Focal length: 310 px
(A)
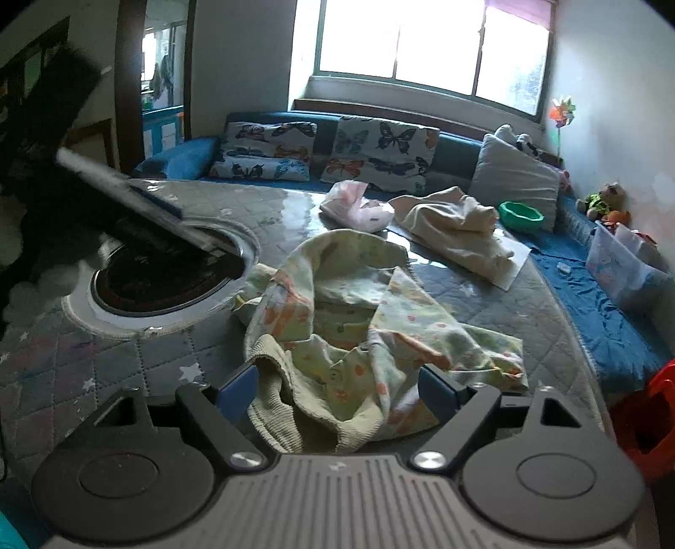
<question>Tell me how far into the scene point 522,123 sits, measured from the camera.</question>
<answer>211.1 cm</answer>
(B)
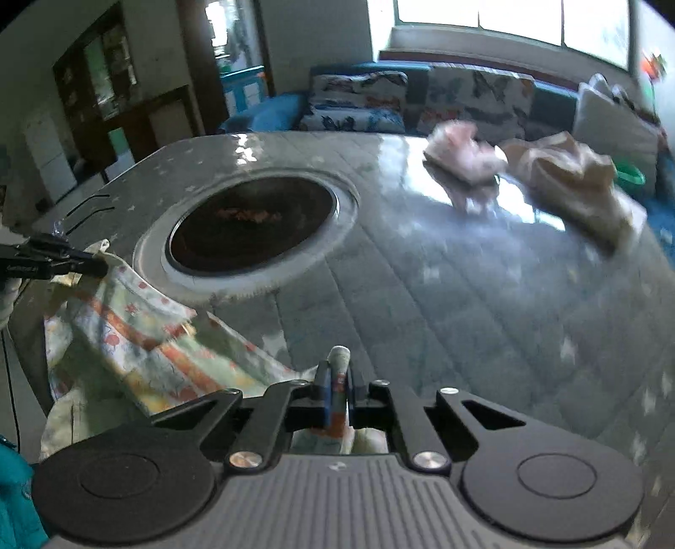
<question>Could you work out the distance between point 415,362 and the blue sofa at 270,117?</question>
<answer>170.6 cm</answer>
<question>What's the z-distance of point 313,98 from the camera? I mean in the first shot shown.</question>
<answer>226.9 cm</answer>
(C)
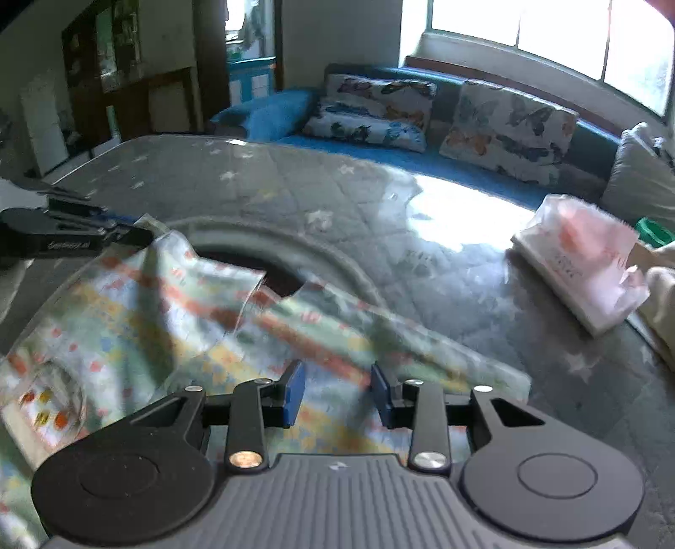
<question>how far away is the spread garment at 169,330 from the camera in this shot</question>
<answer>18.7 cm</answer>
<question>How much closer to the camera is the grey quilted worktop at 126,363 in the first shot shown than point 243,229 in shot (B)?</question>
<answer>11.7 cm</answer>
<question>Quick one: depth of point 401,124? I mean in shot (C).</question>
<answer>137.3 cm</answer>
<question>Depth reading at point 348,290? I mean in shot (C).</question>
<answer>21.9 cm</answer>
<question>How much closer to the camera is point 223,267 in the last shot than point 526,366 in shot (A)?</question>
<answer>7.4 cm</answer>
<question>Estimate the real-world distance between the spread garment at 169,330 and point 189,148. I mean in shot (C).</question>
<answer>39.8 cm</answer>
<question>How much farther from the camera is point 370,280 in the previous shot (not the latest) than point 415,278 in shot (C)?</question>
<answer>5.7 cm</answer>
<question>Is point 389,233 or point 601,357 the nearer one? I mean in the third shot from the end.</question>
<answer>point 389,233</answer>
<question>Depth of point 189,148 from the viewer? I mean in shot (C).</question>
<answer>44.9 cm</answer>
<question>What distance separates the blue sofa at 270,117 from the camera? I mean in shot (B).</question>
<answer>151.9 cm</answer>
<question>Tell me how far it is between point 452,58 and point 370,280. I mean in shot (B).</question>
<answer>217.6 cm</answer>
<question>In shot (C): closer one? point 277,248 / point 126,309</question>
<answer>point 126,309</answer>
